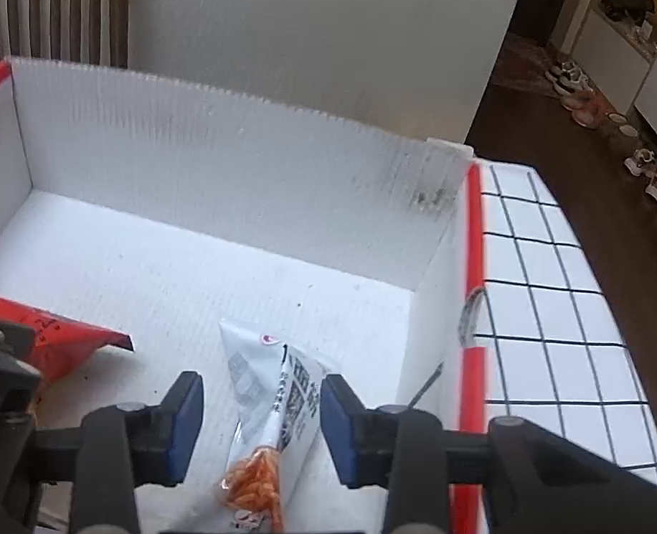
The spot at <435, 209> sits 11 in from the camera.
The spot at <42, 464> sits 3 in from the camera.
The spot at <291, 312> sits 12 in from the camera.
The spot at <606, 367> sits 13 in from the camera.
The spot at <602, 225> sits 68 in from the camera.
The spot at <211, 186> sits 12 in from the camera.
